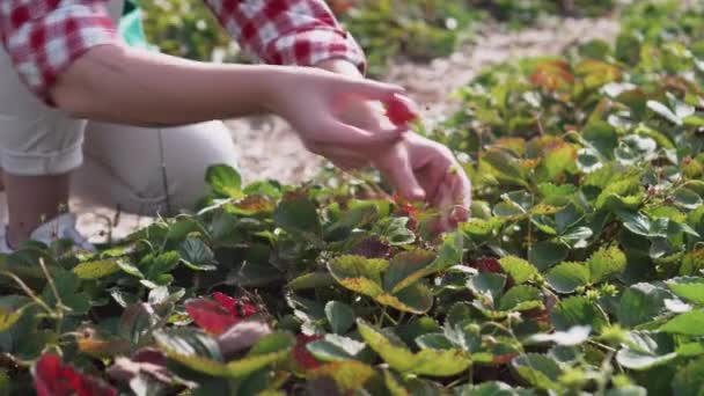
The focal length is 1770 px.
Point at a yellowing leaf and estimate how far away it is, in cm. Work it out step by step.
Pixel: (415, 359)
Edge pixels: (359, 332), (464, 369)
Apparent span = √((464 - 359)² + (369 - 332)²) = 111 px
Physical span ≈ 8.5 cm
Depth = focal length × physical span / apparent span = 1770 × 8.5 / 111 = 135.5 cm
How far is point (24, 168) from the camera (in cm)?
185.3
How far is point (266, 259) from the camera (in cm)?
166.5
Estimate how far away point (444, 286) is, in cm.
154.1
